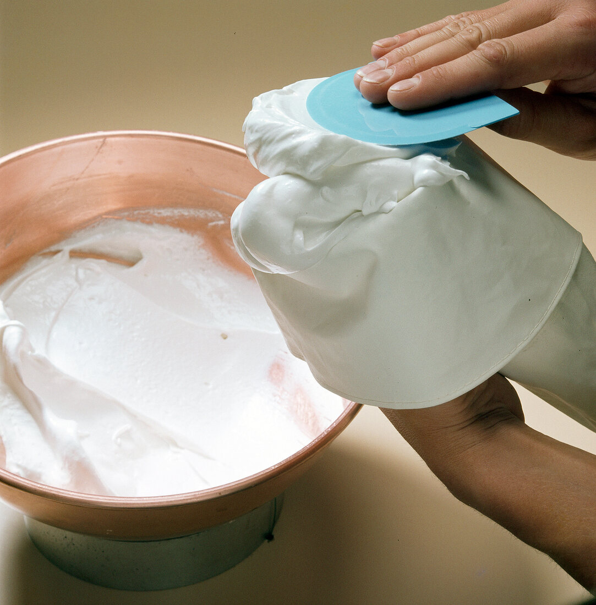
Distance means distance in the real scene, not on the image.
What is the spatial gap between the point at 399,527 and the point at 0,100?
93cm

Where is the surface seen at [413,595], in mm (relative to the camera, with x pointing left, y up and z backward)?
(-110, -278, -628)

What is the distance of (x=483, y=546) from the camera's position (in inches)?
26.7

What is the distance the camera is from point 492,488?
48cm

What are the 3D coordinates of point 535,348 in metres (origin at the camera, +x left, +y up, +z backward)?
(-0.16, -0.03, -0.45)

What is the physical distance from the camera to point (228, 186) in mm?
799

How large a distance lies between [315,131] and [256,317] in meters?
0.44

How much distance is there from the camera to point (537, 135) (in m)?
0.63

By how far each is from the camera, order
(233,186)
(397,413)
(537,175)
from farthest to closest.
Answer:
1. (537,175)
2. (233,186)
3. (397,413)

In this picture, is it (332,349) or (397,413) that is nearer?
(332,349)

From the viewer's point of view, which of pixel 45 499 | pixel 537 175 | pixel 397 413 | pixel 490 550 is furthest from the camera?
pixel 537 175

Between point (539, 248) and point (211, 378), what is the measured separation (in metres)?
0.42

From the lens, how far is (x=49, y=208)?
31.6 inches

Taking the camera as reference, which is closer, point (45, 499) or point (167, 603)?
point (45, 499)

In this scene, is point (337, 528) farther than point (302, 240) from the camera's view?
Yes

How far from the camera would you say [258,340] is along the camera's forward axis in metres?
0.78

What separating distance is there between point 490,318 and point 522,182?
803mm

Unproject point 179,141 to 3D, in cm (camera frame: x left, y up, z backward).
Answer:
(14, 19, -78)

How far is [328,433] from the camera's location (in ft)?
1.67

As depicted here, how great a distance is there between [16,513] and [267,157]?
0.49m

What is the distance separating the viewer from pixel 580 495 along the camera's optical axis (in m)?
0.45

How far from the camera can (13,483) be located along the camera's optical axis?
453mm

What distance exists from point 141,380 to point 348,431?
246 mm
